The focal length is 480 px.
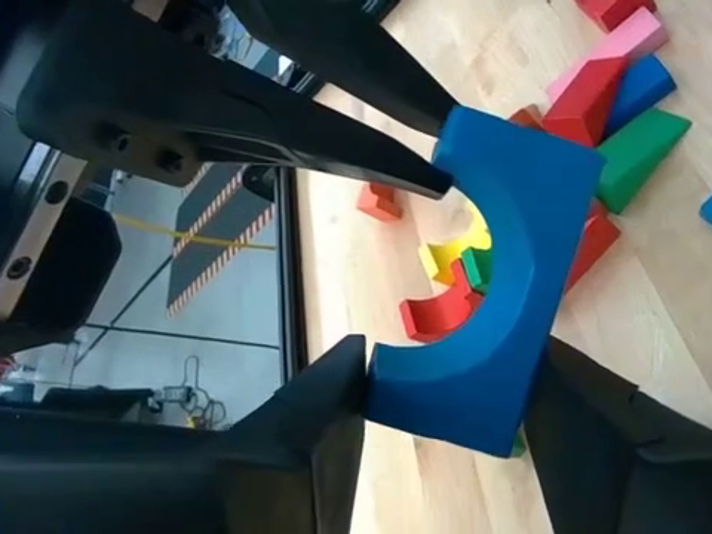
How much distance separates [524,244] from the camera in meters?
0.084

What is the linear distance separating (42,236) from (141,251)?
445.6 cm

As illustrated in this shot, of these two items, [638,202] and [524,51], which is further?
[524,51]

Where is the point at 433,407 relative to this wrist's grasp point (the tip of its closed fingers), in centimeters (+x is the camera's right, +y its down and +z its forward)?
(-0.6, 0.6, -1.9)

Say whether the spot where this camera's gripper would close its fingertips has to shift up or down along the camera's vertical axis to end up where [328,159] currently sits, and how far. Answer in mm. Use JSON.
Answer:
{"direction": "up", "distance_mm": 42}

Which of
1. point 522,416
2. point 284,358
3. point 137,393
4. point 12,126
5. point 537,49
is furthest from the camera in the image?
point 137,393

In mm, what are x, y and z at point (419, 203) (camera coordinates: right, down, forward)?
(55, -54, 411)

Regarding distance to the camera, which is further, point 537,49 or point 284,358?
point 284,358

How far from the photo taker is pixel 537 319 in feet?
0.277

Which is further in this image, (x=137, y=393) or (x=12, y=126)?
(x=137, y=393)

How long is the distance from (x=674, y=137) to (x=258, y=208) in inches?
102.22

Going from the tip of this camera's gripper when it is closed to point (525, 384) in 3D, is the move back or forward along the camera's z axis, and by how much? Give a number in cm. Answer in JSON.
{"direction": "back", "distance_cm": 2.3}

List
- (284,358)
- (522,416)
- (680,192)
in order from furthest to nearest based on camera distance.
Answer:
(284,358)
(680,192)
(522,416)

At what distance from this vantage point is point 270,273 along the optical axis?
2.381 metres

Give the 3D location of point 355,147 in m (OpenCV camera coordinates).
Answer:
(0.000, -0.025, 0.100)

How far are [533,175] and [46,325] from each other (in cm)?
13.1

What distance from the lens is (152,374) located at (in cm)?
319.0

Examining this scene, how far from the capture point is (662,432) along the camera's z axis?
0.057 meters

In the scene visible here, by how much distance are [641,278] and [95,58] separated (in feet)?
0.855

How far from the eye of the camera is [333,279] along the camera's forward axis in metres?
0.475

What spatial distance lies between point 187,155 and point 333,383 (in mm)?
80

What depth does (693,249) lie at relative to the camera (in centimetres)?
23.2

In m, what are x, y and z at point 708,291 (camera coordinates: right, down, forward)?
(0.174, 0.012, 0.221)

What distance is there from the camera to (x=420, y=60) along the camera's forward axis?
480 mm

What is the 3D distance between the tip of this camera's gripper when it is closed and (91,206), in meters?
0.109

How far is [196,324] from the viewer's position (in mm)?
2909

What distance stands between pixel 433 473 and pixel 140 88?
0.294 m
